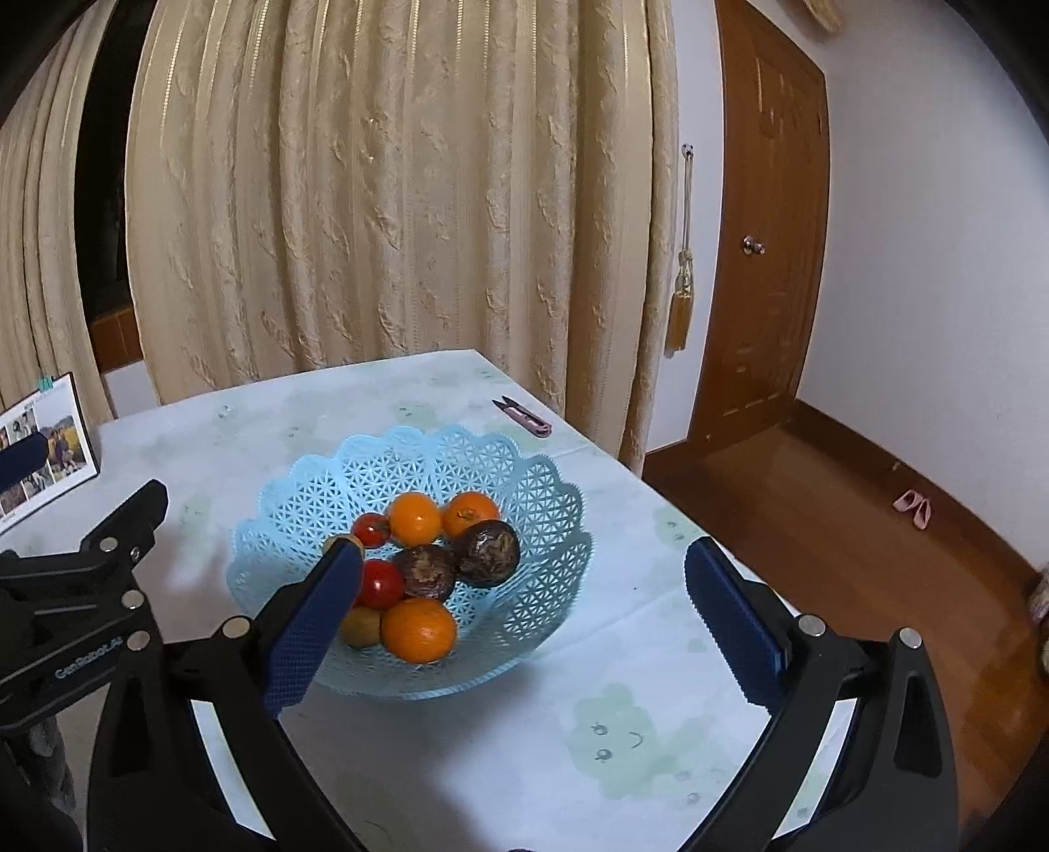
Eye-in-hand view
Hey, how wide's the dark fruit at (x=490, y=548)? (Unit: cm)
~3.6 centimetres

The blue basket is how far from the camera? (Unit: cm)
~20.6 centimetres

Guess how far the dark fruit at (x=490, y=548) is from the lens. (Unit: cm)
~22.7 centimetres

